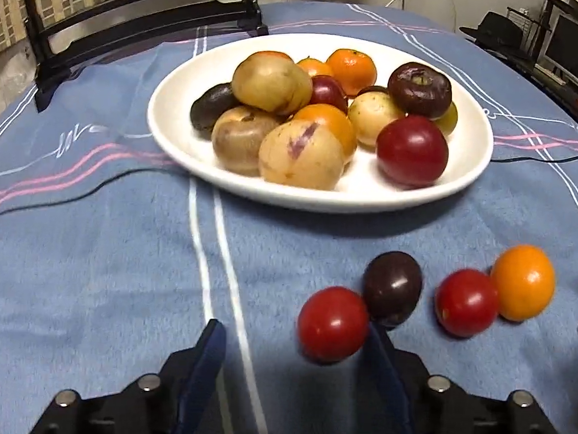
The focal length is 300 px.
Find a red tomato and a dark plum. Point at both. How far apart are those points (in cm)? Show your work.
Red tomato: at (332, 324), depth ≈ 10.3 cm
Dark plum: at (392, 288), depth ≈ 11.0 cm
Gap across the image ≈ 2.7 cm
Depth gap = 11.0 − 10.3 = 0.7 cm
Distance = √(gap across the image² + depth gap²) = √(2.7² + 0.7²) = 2.8 cm
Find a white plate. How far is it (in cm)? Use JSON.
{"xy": [472, 171], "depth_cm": 14.0}
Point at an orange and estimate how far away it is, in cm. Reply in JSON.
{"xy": [522, 282], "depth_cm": 10.7}
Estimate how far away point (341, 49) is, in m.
0.212
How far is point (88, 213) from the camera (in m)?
0.160
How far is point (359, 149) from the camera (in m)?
0.188
